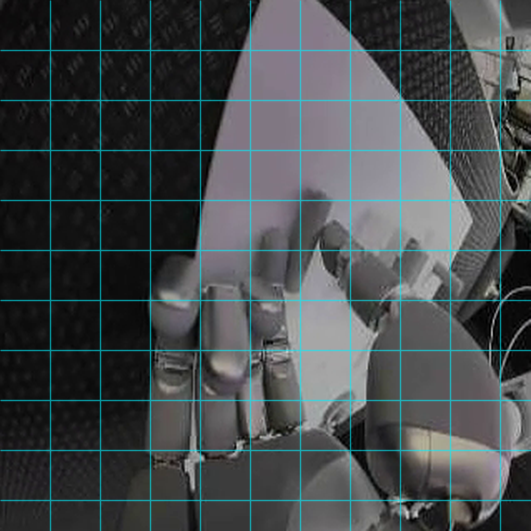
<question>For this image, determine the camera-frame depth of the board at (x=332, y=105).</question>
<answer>10.2 centimetres</answer>
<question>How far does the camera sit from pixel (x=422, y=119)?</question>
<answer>12.8 centimetres</answer>
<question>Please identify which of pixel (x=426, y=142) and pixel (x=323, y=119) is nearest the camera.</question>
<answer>pixel (x=323, y=119)</answer>
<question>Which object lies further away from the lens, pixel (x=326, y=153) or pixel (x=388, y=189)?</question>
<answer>pixel (x=388, y=189)</answer>
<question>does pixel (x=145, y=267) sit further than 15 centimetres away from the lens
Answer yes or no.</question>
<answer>no</answer>
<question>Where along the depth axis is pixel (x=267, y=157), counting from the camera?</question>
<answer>10.2 centimetres</answer>
